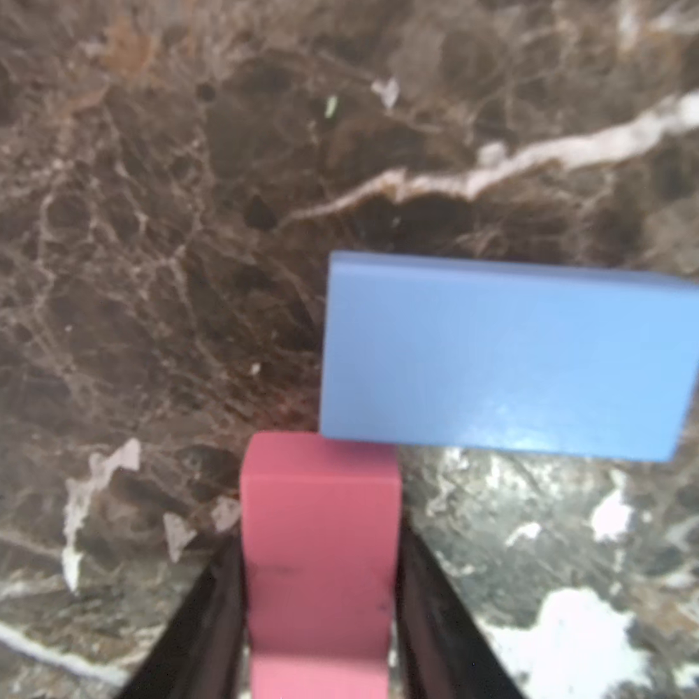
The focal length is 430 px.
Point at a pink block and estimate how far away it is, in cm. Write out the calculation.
Location: (319, 487)
Opposite edges: (246, 565), (396, 565)
Apparent size = 396 - 246 = 150 px
True size ≈ 2.8 cm
Depth = focal length · true size / apparent size = 430 · 2.8 / 150 = 8.0 cm
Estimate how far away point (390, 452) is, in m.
0.08
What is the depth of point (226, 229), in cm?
7.9
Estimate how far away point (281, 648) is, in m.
0.08
